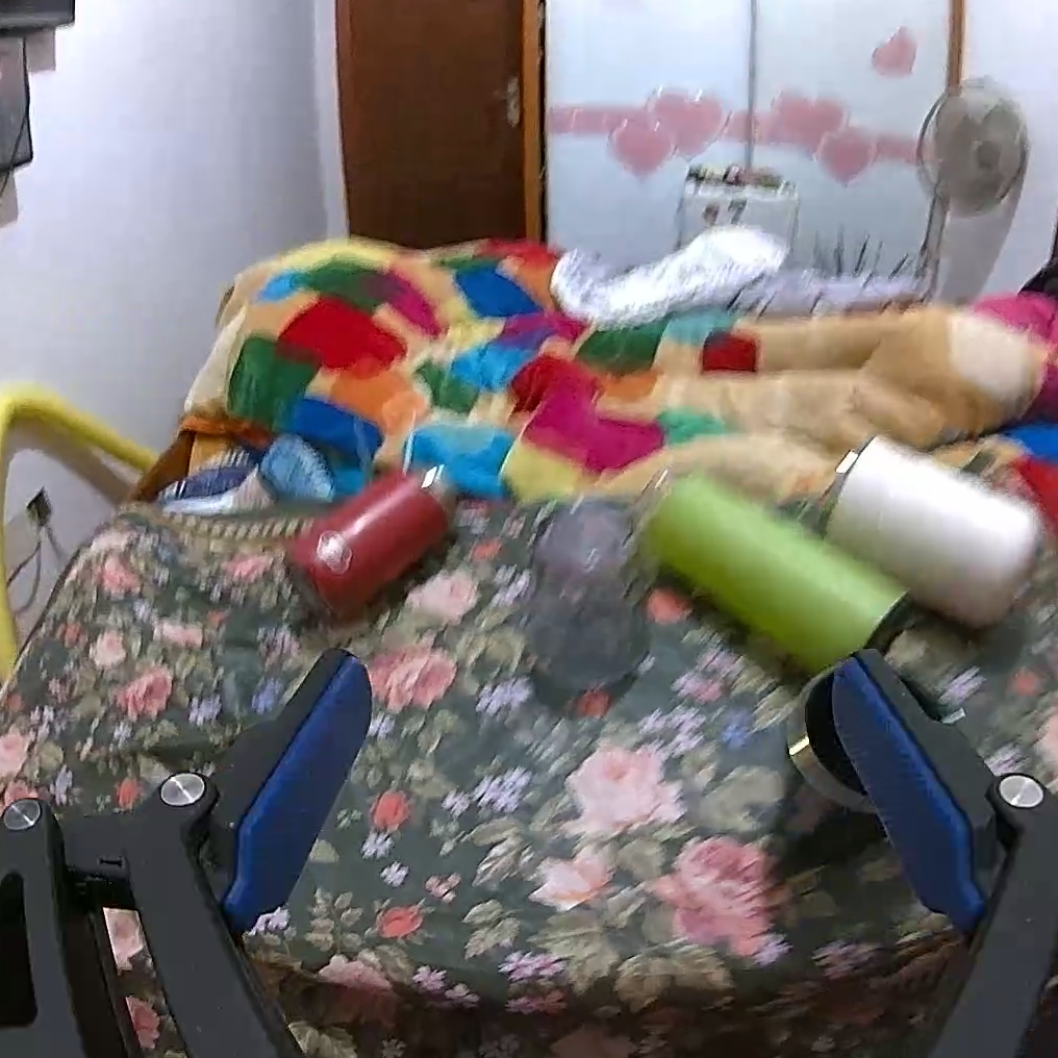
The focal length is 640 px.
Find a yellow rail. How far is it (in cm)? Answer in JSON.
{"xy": [66, 419], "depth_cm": 101.0}
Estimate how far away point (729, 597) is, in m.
0.36
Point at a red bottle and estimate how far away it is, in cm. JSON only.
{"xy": [354, 550], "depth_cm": 37.4}
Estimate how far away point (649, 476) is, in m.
0.64
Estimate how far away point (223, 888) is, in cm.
5.6
